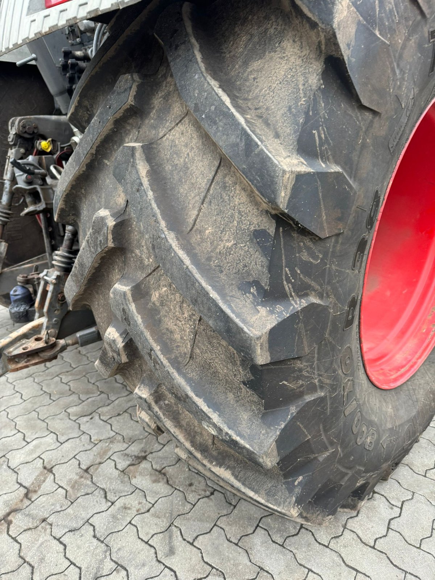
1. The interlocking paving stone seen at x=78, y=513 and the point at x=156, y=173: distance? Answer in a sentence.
They're about 82.2 cm apart.
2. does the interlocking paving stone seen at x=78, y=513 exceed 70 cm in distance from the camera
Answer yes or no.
Yes
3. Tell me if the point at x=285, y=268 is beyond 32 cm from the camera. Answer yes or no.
Yes
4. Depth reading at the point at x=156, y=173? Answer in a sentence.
Its depth is about 79.1 cm.
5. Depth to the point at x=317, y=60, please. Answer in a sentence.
The depth is 70.4 cm.
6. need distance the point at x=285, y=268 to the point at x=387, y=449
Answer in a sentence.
It comes to 54.0 cm.
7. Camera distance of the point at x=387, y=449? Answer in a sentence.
I'd say 106.5 cm.
